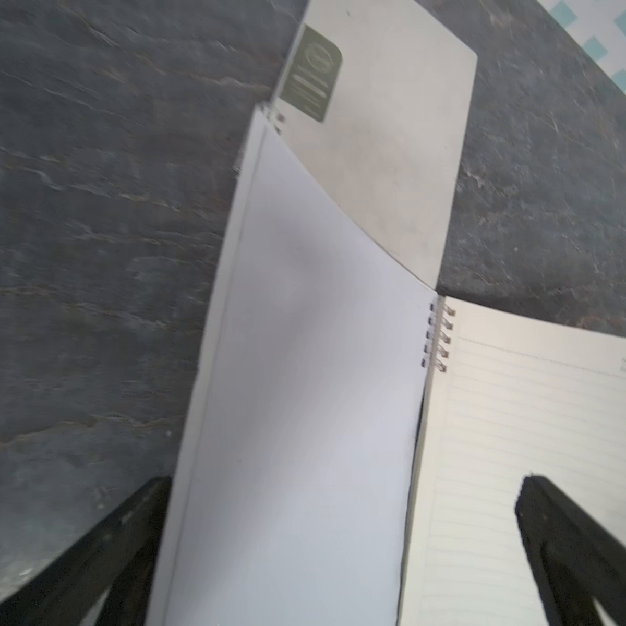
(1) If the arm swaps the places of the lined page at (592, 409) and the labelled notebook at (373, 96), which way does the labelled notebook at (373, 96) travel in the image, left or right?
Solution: right
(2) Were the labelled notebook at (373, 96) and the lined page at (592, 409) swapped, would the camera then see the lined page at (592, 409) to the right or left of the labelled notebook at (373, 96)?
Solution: left
